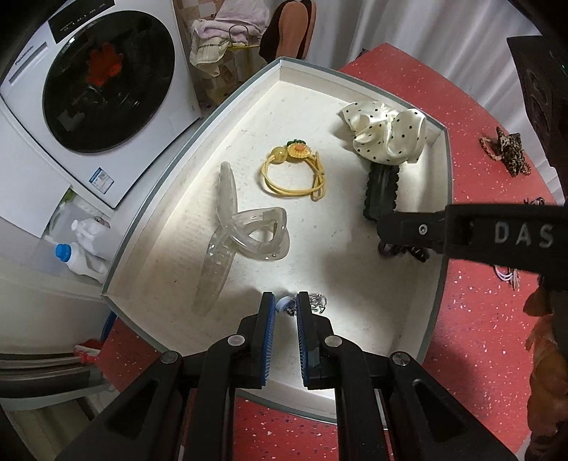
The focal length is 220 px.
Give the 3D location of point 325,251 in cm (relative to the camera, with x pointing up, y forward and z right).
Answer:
(-0.6, 15.4, 2.7)

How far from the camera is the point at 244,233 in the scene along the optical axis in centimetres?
13.7

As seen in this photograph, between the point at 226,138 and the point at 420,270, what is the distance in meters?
0.205

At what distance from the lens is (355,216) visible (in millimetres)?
163

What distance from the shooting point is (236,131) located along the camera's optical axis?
0.184m

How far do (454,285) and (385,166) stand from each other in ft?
0.419

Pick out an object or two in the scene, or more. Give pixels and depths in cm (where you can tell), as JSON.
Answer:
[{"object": "red speckled counter", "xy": [479, 319]}, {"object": "leopard-print tie", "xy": [509, 156]}, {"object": "white tray", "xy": [448, 198], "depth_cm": 14.7}]

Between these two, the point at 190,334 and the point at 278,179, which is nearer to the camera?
the point at 190,334

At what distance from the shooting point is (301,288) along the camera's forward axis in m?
0.146

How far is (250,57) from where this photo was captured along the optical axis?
0.691 meters

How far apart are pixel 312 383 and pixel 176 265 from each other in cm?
12.6

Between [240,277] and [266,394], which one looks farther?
[240,277]

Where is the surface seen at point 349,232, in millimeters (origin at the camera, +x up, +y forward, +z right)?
(8, 159, 47)

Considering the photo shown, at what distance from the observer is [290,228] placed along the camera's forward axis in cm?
15.7

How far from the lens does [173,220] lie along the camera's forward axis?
0.511 feet

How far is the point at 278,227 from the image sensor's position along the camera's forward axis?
145 millimetres

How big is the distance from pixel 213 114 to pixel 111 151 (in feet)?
2.315
